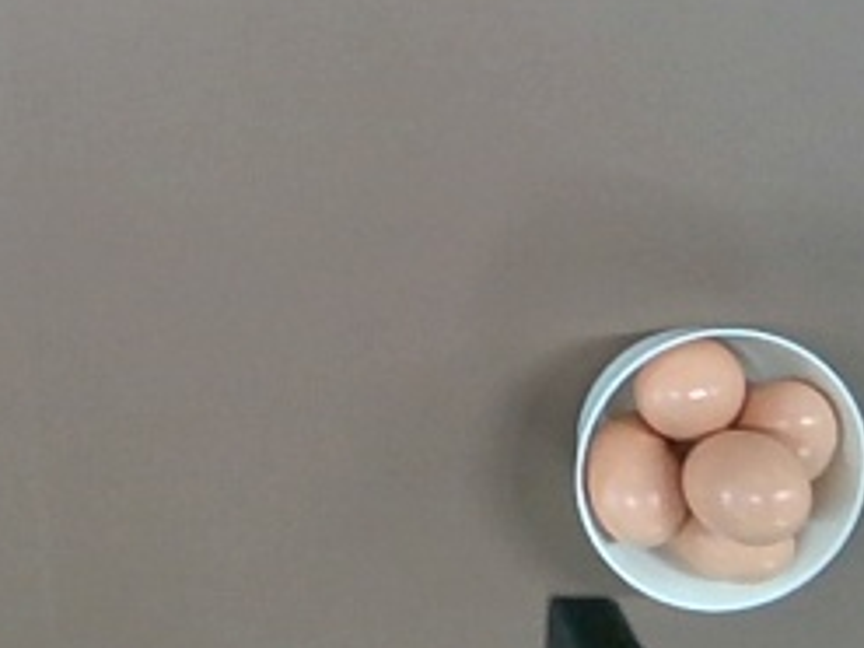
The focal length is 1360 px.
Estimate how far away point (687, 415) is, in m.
0.535
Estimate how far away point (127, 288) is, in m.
0.577
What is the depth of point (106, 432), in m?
0.584
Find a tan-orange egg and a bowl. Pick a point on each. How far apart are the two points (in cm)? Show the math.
Tan-orange egg: at (634, 485), depth ≈ 53.9 cm
Bowl: at (774, 355), depth ≈ 55.7 cm
Difference in the image plane ≈ 8.0 cm
Depth difference = 55.7 - 53.9 = 1.8 cm
Straight-line distance = √(difference in the image plane² + depth difference²) = √(8.0² + 1.8²) = 8.2 cm
